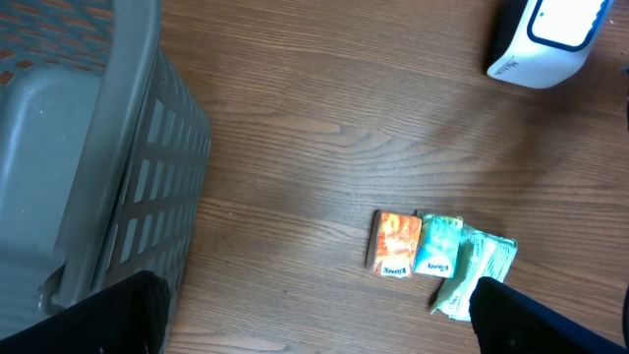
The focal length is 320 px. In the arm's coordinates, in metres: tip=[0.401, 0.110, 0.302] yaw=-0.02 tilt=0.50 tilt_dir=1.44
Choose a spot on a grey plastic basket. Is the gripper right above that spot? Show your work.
Grey plastic basket: at (105, 124)
Spot straight below the gripper: (300, 215)
Offset right in the image ≈ -0.074 m
Offset up in the image ≈ 0.054 m
Image right, in the arm's axes = (cos(yaw), sin(yaw)) = (cos(-0.02), sin(-0.02)) = (1.000, -0.020)
Image up, in the arm's axes = (-sin(yaw), cos(yaw)) = (0.020, 1.000)
Move = offset right · image right + offset up · image up = -0.074 · (1.000, -0.020) + 0.054 · (0.020, 1.000) = (-0.073, 0.055) m
Target = tip + move = (0.401, 0.110) + (-0.073, 0.055) = (0.328, 0.165) m
Distance to move = √((-0.073)² + 0.055²) = 0.091 m
Lined up (within 0.02 m)? 0.091 ≥ 0.02, so no
